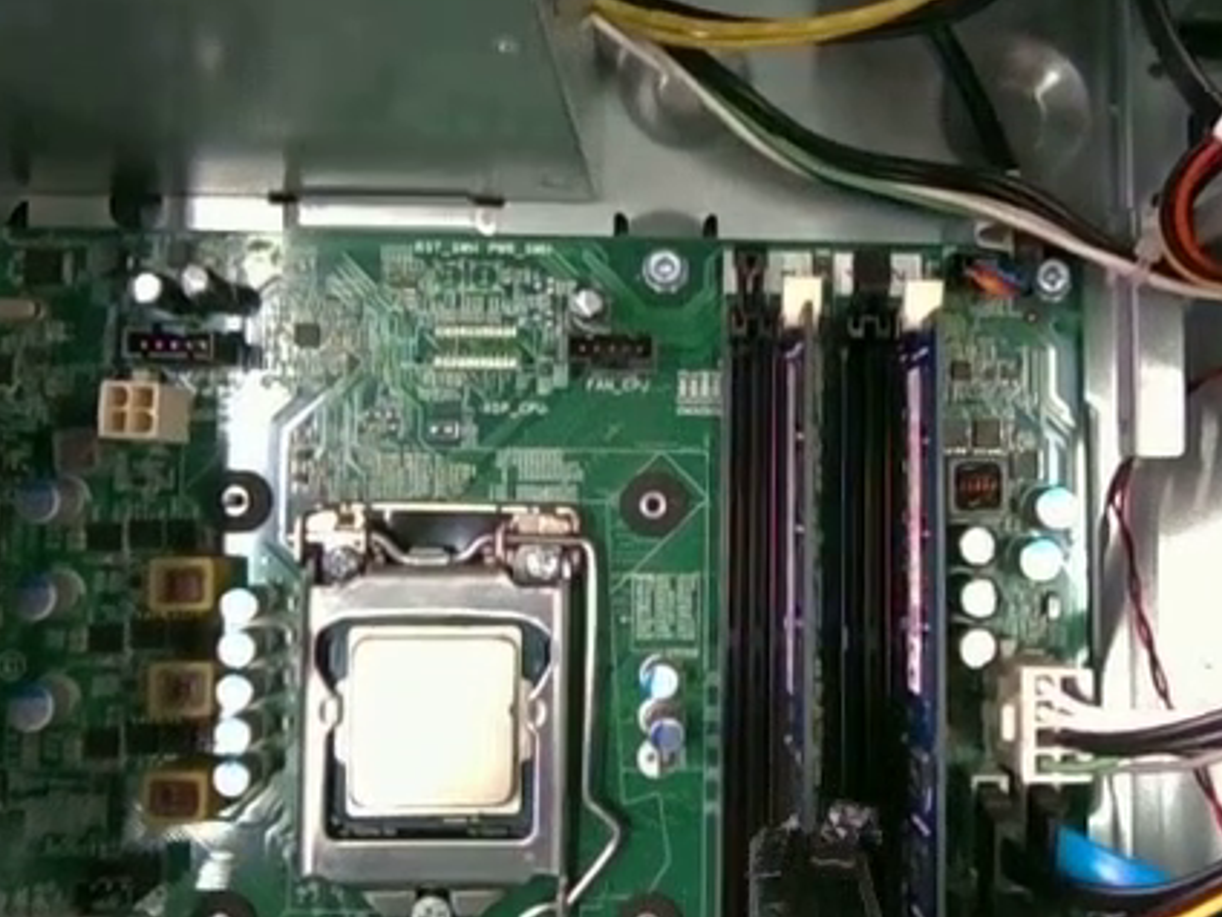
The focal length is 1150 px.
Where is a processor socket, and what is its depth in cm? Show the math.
Position in the image: (433, 719)
Edges: (429, 627), (429, 814)
Size in the image = 814 - 627 = 187 px
Physical size: about 3.3 cm
Distance from the camera = focal length * physical size / size in the image = 1150 * 3.3 / 187 = 20.3 cm
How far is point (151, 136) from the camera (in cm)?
18.3
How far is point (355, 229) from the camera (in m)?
0.211
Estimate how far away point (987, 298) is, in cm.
21.5
